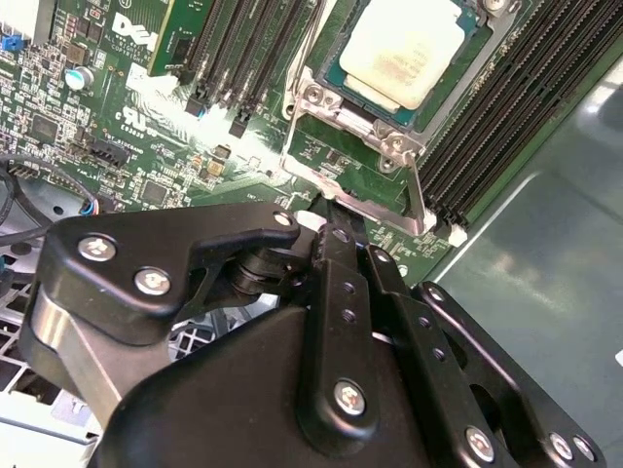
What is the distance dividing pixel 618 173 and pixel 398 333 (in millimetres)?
130

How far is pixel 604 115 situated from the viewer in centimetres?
17.3

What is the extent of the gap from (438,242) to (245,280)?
0.15 meters

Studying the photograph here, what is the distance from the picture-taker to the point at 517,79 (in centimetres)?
17.5

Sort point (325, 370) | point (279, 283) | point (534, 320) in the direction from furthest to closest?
point (534, 320)
point (279, 283)
point (325, 370)

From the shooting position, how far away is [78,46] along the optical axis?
16.6cm

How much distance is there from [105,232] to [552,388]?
15.5cm

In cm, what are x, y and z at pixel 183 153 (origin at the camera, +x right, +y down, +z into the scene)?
(-6.4, -4.0, 19.4)

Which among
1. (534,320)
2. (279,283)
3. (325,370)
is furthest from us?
(534,320)

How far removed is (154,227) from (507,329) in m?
0.15

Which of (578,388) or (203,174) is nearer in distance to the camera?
(578,388)

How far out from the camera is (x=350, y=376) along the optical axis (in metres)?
0.07

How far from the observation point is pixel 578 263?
15.2 cm

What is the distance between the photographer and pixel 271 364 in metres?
0.07

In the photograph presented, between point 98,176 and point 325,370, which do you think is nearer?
point 325,370

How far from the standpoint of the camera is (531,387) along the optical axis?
3.69 inches

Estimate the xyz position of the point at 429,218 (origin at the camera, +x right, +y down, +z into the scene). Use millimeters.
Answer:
(61, -7, 195)

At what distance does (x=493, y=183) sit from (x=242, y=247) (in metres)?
0.16

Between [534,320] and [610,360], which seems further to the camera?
[534,320]

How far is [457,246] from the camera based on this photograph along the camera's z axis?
0.667 ft

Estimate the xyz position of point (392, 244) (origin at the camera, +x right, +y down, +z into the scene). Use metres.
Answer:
(0.048, 0.007, 0.224)

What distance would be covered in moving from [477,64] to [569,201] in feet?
0.24

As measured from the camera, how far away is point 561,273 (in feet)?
0.52
